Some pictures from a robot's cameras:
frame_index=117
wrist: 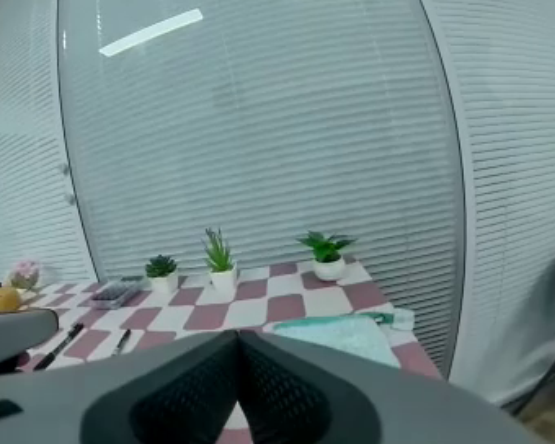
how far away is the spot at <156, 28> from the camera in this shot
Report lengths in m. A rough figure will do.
0.52m
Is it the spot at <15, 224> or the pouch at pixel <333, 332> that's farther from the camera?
the spot at <15, 224>
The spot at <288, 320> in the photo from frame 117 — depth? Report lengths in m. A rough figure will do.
0.37m
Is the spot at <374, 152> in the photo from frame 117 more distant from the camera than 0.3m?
yes
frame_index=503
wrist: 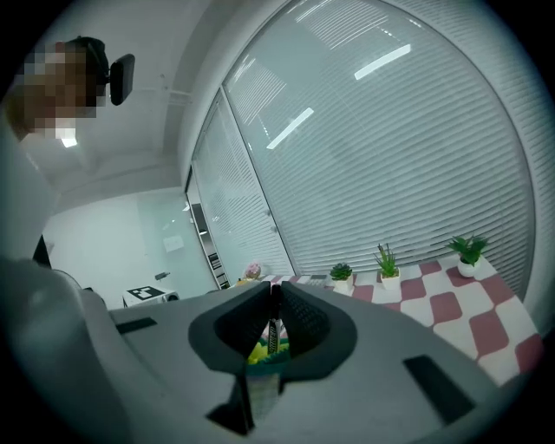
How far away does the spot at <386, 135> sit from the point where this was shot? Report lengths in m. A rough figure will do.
0.30m
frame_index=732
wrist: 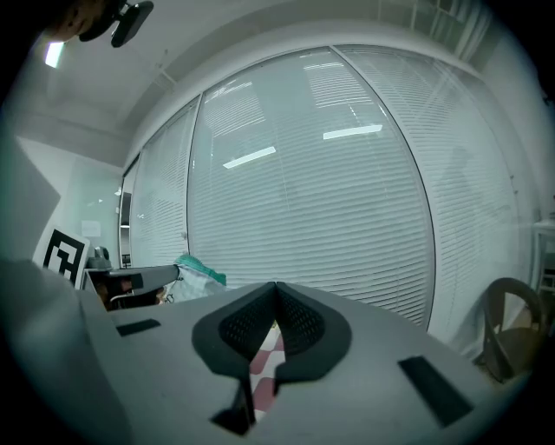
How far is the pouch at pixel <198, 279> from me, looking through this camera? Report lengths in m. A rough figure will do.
0.17m
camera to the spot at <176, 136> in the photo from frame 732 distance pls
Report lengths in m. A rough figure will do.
0.80m
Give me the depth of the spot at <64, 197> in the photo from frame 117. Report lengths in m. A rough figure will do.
0.60m
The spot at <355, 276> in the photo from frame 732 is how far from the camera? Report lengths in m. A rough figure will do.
0.40m
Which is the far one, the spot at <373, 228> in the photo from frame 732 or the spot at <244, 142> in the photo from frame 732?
the spot at <244, 142> in the photo from frame 732
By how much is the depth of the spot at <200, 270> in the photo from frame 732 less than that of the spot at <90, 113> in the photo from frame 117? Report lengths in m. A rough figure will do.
0.39m
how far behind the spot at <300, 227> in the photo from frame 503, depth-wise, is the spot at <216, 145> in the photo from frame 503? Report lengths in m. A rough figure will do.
0.38m
